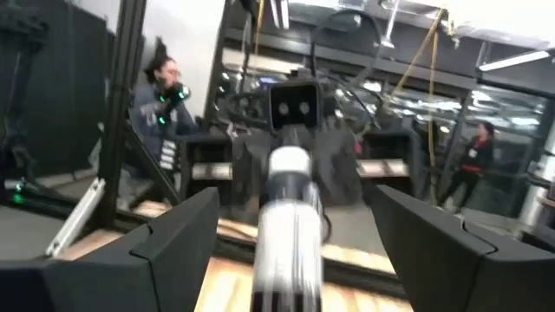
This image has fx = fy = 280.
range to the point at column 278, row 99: 0.24 m
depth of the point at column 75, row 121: 2.86 m
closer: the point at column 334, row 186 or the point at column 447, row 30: The point at column 334, row 186
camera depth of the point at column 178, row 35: 2.90 m
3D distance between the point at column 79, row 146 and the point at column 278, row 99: 3.39 m
